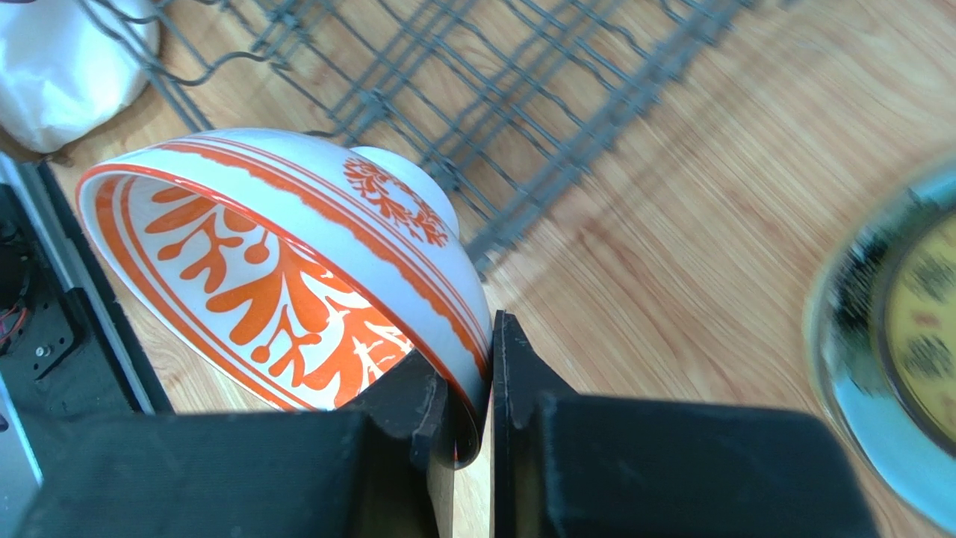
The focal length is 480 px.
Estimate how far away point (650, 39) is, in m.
0.309
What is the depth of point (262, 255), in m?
0.156
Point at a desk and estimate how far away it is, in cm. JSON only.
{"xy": [674, 224], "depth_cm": 29.9}
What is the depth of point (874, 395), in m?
0.241
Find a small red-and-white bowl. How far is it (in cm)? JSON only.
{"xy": [281, 258], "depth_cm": 16.0}
